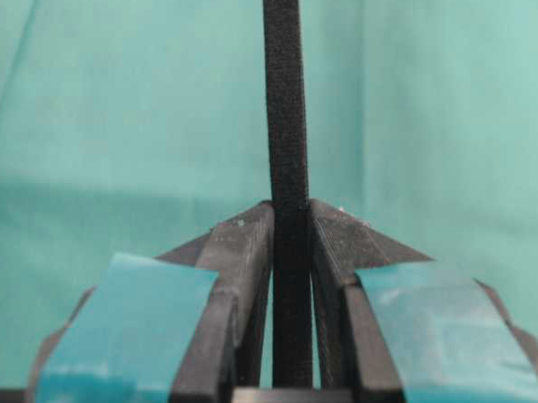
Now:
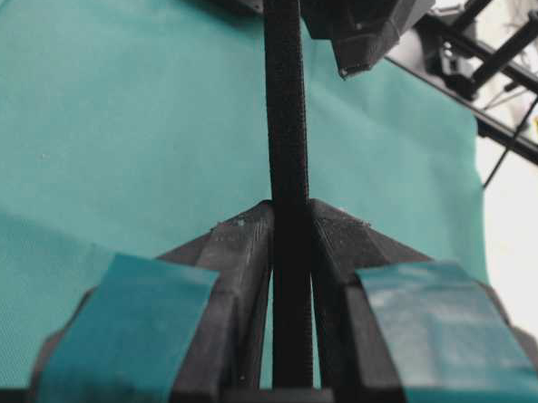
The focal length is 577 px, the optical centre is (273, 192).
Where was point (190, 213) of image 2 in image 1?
hidden
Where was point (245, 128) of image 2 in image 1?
[313, 16]
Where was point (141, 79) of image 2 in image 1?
[188, 2]
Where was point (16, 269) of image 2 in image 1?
[118, 242]
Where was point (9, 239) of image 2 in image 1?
[104, 215]
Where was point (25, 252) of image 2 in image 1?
[122, 223]
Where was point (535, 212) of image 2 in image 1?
out of view
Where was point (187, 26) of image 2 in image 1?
out of view
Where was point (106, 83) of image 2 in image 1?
[154, 20]
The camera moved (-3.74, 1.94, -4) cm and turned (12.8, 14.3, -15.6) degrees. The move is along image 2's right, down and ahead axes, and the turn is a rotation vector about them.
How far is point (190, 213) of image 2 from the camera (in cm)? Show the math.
Match in image 1: hidden, so can't triangulate
Estimated depth ~ 43.6 cm
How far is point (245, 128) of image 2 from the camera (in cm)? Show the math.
Match in image 1: (313, 16)
Lens distortion: small
With the camera's turn undone = (313, 16) rotated by (-12.8, -14.3, 15.6) degrees = (198, 146)
Shift in x = 198 - 245 = -47 px
Pixels from centre = 198 - 273 = -75 px
Depth = (focal length * move right - pixels from centre * move ahead) / shift = (577 * (-3.74) - (-75) * (-4)) / (-47) = (-2157.98 - 300) / (-47) = -2457.98 / (-47) = 52.3 cm
